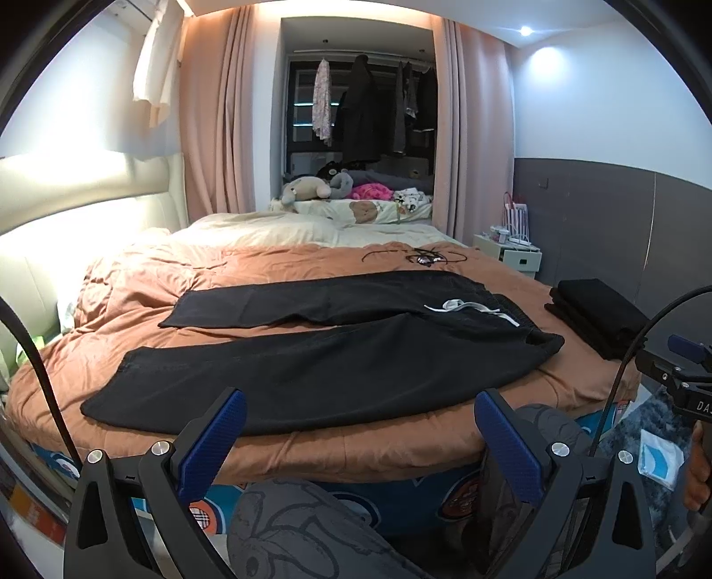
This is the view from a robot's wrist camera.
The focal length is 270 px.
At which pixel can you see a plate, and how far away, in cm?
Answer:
Not in the image
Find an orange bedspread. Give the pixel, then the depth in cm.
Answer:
x=267, y=271, 87.1 cm
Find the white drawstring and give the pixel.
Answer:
x=449, y=304
